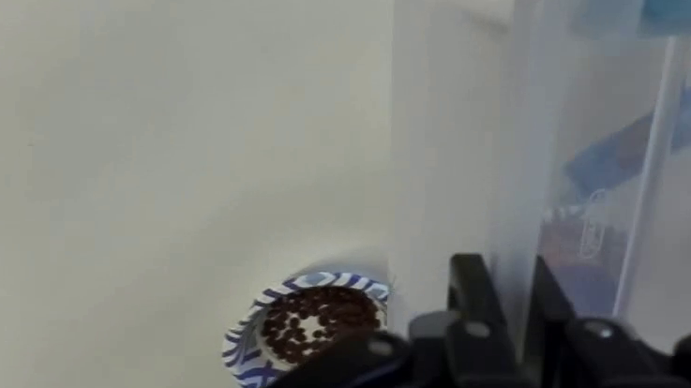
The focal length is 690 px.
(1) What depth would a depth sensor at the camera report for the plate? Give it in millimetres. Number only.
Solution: 523
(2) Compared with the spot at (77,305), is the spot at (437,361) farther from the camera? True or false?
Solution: false
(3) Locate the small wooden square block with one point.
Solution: small wooden square block not found
